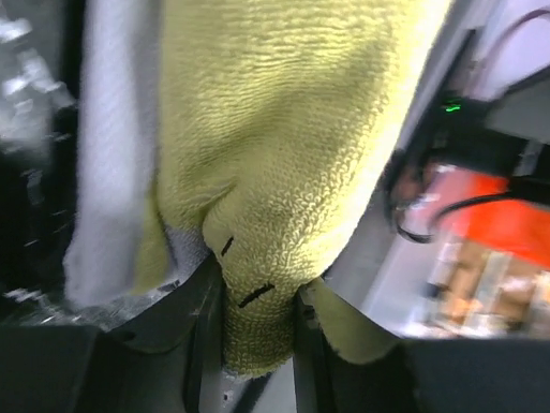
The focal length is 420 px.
Q1. What depth would a depth sensor at the camera report for point (338, 103) in centimetres? Digits only.
A1. 9.4

Q2. Say the depth of point (158, 47). In centimetres, please. Digits only.
A2. 10.4

Q3. Looking from the camera, how much further away is point (31, 138) than point (72, 363) in centimetres? Digits only.
A3. 6.2

Q4. Determine whether point (108, 15) is located at a distance greater than 5.2 centimeters from the camera. True or false?
A4. true

Q5. Point (282, 103) closer than 4.3 centimeters to the lens? True or false?
A5. false

Q6. distance camera point (308, 211)
In centimetres, please. Digits only.
A6. 9.9

